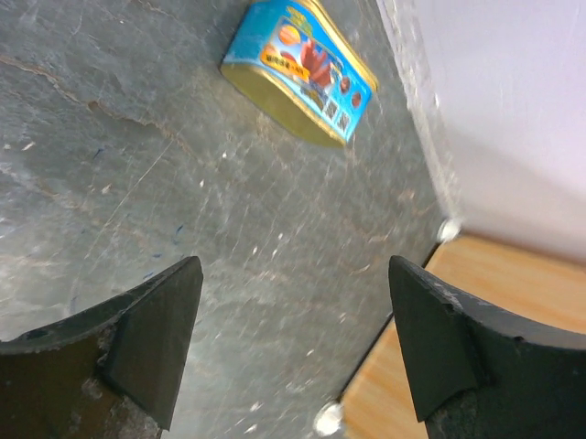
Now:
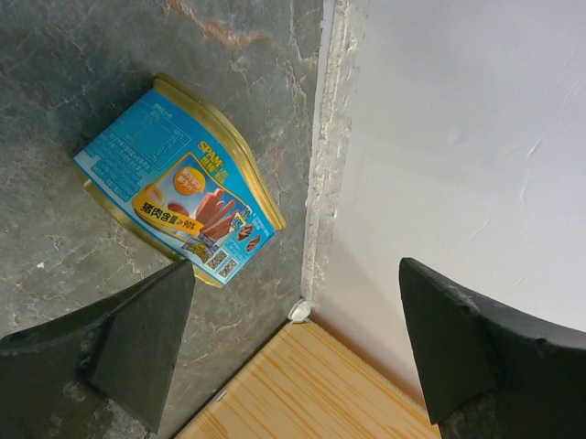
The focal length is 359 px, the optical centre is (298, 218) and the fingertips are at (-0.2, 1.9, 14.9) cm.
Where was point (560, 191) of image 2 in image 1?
out of view
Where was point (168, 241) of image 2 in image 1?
[290, 84]
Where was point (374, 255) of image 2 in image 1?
[490, 117]
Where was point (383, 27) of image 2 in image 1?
out of view
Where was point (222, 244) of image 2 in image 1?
[329, 93]
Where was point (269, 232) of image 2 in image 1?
[366, 89]
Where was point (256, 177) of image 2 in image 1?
[332, 27]
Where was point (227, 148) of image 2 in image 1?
[304, 5]
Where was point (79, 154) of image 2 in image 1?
[224, 59]
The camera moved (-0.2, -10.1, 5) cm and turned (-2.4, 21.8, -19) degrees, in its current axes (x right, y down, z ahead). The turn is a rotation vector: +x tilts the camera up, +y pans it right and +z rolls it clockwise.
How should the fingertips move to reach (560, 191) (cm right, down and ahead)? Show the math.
Same point in image 1: out of view, so can't triangulate
Depth ≈ 19.2 cm
Right of the camera ≈ 14.2 cm
Down from the camera ≈ -1.5 cm
Offset = (right, down, depth) - fingertips = (14.2, -1.5, 19.2) - (-0.2, 1.9, 14.9) = (14.4, -3.4, 4.3) cm
Between the fingers? no
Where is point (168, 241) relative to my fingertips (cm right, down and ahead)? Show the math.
Same point in image 1: (290, 84)
Lens distortion: small
Without the rotation = (290, 84) rotated by (2.4, -21.8, 19) degrees = (199, 39)
Disparity in y = 39 - 241 = -202 px
Pixels from centre = 39 - 218 = -179 px
Depth = (focal length · move down - pixels from centre · move ahead) / disparity = (359 · (-10.1) - (-179) · 5) / (-202) = (-3625.9 - (-895)) / (-202) = -2730.9 / (-202) = 13.5 cm
Right of the camera = (x - centre x) · depth / focal length = (168 - 298) · 13.5 / 359 = -4.9 cm
Down from the camera = (y - centre y) · depth / focal length = (241 - 218) · 13.5 / 359 = 0.9 cm
Offset = (right, down, depth) - fingertips = (-4.9, 0.9, 13.5) - (-0.2, 1.9, 14.9) = (-4.7, -1.0, -1.4) cm
Between the fingers? maybe
